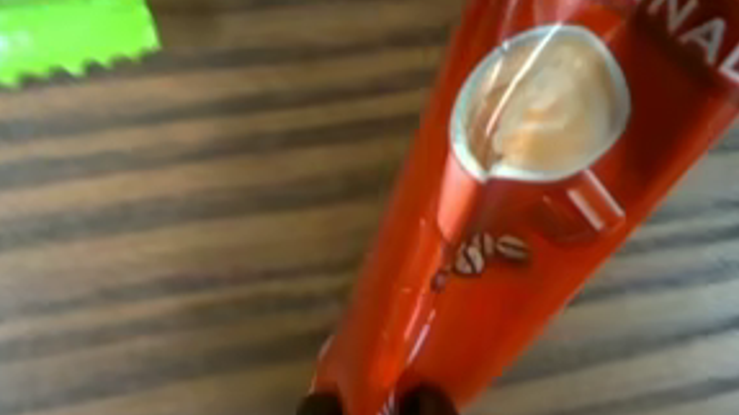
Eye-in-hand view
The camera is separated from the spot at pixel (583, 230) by 8 cm.
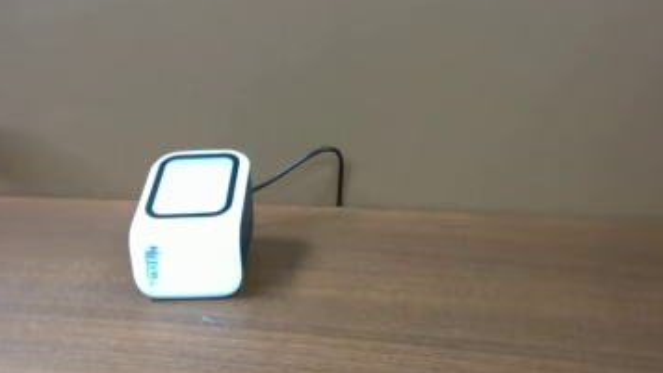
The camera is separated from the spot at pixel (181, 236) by 47 cm.
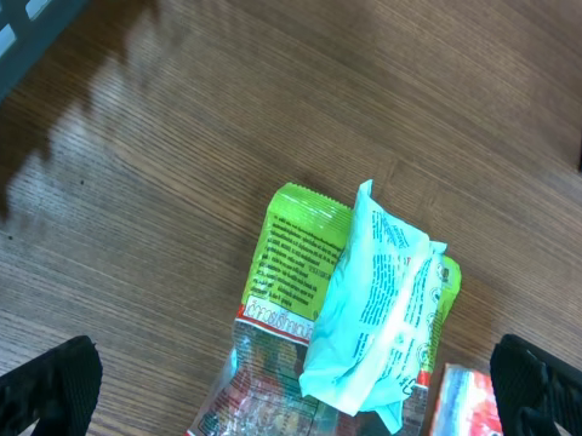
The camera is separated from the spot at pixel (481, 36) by 32 cm.
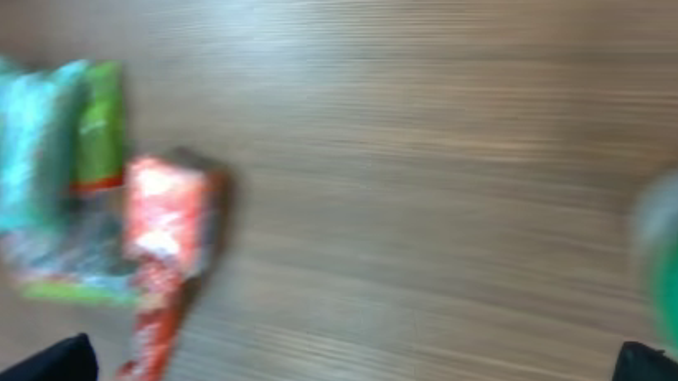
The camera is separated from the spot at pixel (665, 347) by 27 cm.
